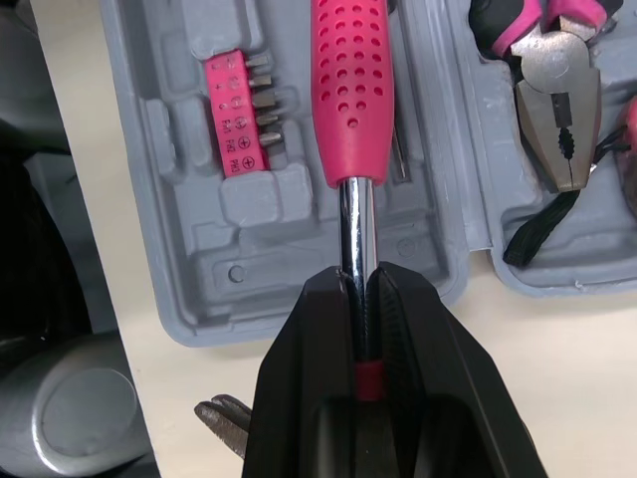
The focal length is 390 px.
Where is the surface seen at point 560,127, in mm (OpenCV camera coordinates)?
(83, -38, 136)

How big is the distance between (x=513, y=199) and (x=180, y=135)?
0.420 ft

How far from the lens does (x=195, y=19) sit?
14.6cm

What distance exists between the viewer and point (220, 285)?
158 mm

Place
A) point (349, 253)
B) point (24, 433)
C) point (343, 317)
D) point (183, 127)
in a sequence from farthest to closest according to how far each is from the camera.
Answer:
point (24, 433)
point (183, 127)
point (349, 253)
point (343, 317)

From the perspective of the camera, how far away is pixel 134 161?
15.0 centimetres

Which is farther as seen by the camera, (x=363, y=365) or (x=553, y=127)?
(x=553, y=127)

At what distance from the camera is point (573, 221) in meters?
0.140

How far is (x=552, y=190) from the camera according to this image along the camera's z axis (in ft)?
0.457

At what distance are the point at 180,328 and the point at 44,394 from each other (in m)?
0.146

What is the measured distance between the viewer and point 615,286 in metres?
0.137

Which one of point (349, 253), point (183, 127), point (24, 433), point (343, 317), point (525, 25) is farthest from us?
point (24, 433)

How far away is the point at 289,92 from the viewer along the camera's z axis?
14.9 cm

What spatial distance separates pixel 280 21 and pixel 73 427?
0.253 meters

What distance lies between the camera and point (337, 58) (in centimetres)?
10.0

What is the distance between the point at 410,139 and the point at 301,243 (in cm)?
5.6

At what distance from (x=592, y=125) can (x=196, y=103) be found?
5.65 inches

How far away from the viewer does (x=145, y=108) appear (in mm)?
153

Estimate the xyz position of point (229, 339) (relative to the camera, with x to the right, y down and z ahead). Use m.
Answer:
(-0.036, 0.039, 0.151)

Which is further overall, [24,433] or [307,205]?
[24,433]

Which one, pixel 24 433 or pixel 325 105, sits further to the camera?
pixel 24 433

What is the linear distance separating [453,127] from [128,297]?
150 mm

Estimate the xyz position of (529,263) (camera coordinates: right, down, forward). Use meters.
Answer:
(0.073, 0.009, 0.137)
